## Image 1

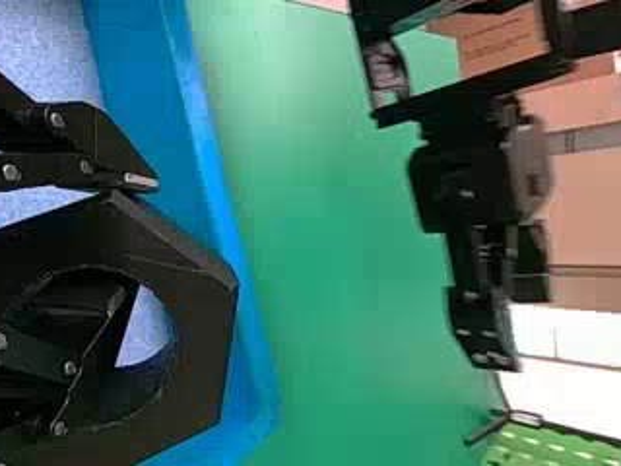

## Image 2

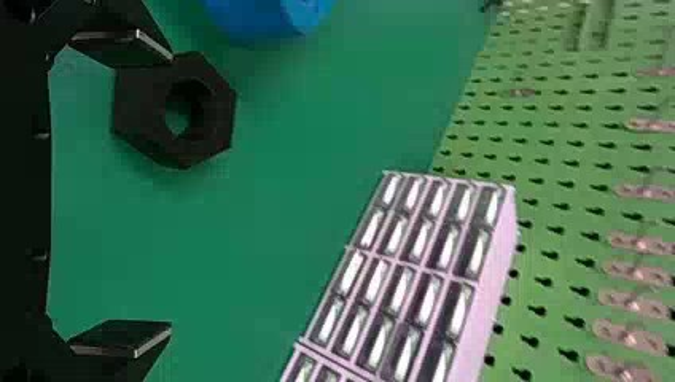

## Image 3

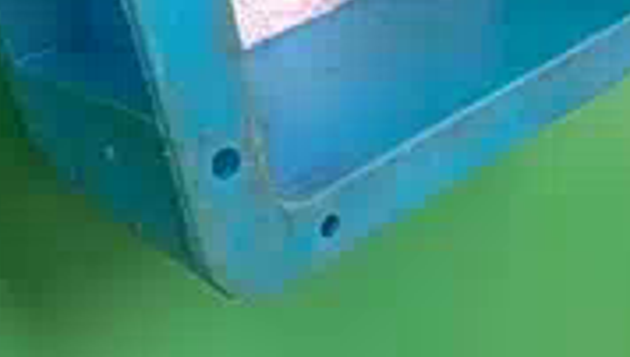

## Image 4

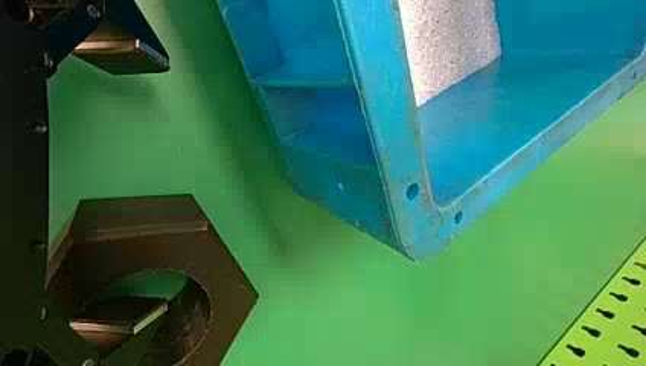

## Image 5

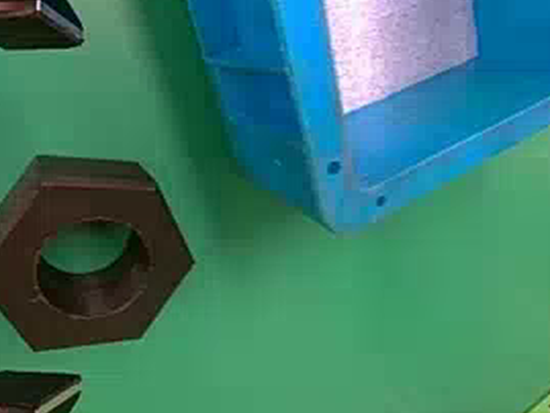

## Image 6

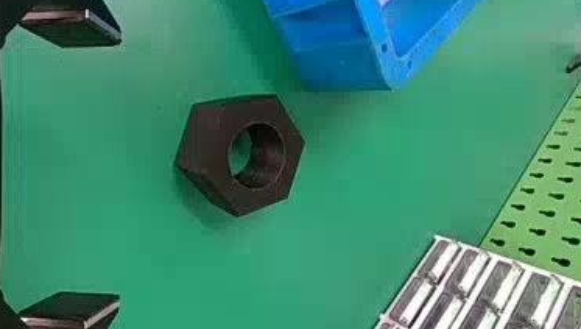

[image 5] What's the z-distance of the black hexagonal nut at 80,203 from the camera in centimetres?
20.1 cm.
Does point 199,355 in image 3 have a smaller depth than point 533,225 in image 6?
Yes.
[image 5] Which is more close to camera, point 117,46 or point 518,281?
Point 117,46.
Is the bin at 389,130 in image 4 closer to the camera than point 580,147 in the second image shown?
Yes.
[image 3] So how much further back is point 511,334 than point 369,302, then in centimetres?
8.1 cm.
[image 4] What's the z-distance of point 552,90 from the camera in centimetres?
19.8 cm.
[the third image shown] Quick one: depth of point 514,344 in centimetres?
44.0 cm.
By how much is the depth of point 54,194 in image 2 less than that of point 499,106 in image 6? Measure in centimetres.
36.2 cm.
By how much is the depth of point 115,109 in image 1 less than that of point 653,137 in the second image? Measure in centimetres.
29.4 cm.
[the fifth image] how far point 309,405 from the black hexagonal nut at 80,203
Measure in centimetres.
28.4 cm.
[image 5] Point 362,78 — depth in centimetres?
29.3 cm.
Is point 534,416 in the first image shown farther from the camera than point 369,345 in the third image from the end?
Yes.
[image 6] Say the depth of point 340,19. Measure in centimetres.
25.3 cm.
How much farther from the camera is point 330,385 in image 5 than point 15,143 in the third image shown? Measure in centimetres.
16.3 cm.
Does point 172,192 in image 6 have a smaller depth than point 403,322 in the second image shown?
Yes.
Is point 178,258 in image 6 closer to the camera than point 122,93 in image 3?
No.
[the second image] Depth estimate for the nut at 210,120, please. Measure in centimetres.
31.1 cm.
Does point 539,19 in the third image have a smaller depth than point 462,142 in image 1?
No.
